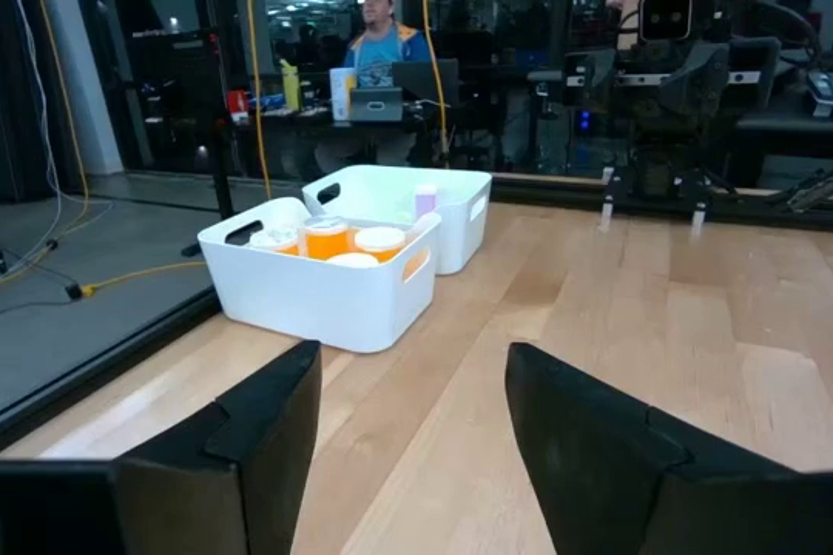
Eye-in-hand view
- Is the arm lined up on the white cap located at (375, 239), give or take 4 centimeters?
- no
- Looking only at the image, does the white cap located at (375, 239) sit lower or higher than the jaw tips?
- higher
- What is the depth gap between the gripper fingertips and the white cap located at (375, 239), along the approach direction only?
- approximately 34.5 centimeters
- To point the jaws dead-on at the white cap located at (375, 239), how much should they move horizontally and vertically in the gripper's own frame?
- 0.8 centimeters left / 6.4 centimeters down
